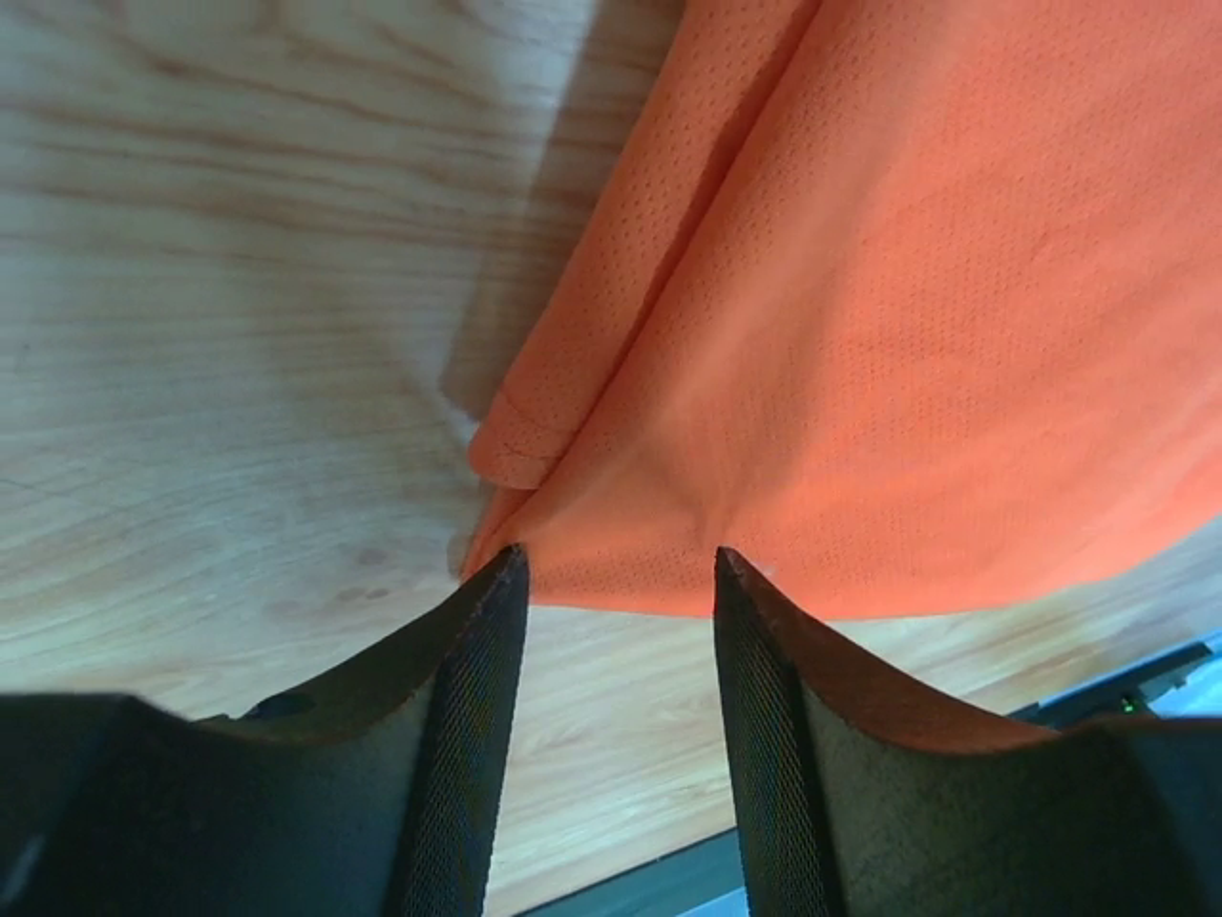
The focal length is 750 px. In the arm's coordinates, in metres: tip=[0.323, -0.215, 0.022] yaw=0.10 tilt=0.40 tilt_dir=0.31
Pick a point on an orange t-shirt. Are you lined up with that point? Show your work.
Orange t-shirt: at (881, 329)
Where the gripper would land: (605, 540)
Error right in the picture ~ 0.057 m
Error up in the picture ~ 0.038 m
Picture right, in the arm's axes = (cos(yaw), sin(yaw)) = (cos(0.10), sin(0.10)) = (0.995, 0.100)
Picture up, in the arm's axes = (-sin(yaw), cos(yaw)) = (-0.100, 0.995)
Move = error right * picture right + error up * picture up = 0.057 * (0.995, 0.100) + 0.038 * (-0.100, 0.995) = (0.053, 0.044) m
Target = tip + move = (0.323, -0.215) + (0.053, 0.044) = (0.376, -0.171) m
Distance to move = sqrt(0.053**2 + 0.044**2) = 0.069 m
Lined up (within 0.02 m)? 0.069 >= 0.02, so no
